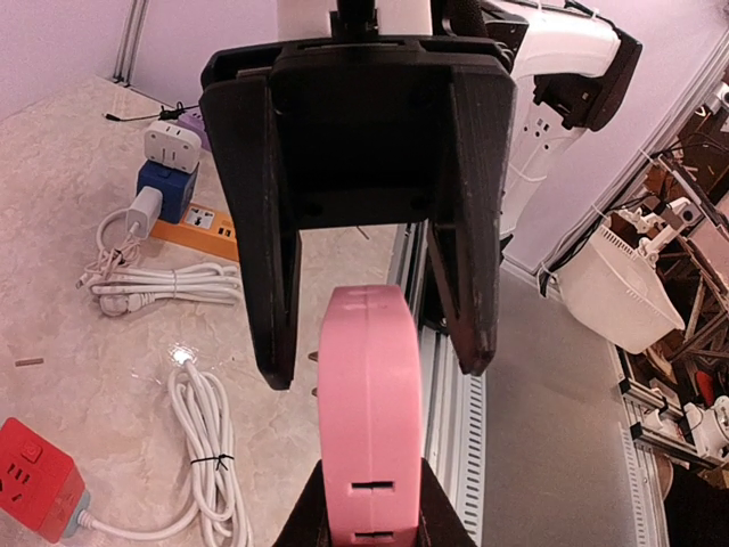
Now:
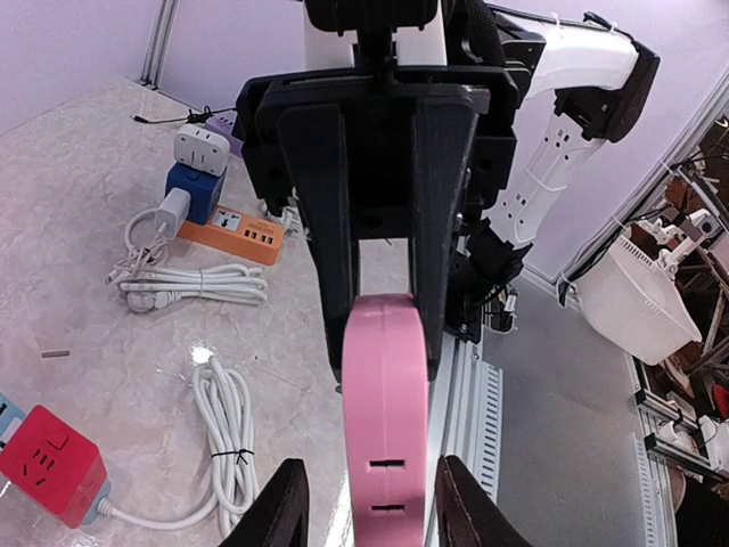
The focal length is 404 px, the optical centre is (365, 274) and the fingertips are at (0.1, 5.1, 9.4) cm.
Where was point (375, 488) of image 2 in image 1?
[358, 513]
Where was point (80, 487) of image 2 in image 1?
[57, 500]
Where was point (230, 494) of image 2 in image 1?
[211, 501]
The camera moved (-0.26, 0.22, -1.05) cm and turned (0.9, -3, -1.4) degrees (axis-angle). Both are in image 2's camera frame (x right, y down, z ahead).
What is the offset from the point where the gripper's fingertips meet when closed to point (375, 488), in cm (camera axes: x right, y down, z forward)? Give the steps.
Same point in image 1: (358, 513)
Lens distortion: too large to triangulate
Depth ≈ 8.6 cm
Right of the camera ≈ 0.2 cm
Down from the camera ≈ 5.1 cm
From the fingertips = (right, down, depth) - fingertips = (0.2, 5.1, 8.6) - (0.1, 5.1, 9.4) = (0.1, 0.0, -0.8) cm
Between the fingers? yes
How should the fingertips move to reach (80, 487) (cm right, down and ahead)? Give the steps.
Same point in image 1: (57, 500)
Lens distortion: too large to triangulate
Depth ≈ 18.9 cm
Right of the camera ≈ -18.5 cm
Down from the camera ≈ 13.8 cm
From the fingertips = (right, down, depth) - fingertips = (-18.5, 13.8, 18.9) - (0.1, 5.1, 9.4) = (-18.6, 8.7, 9.5) cm
Between the fingers? no
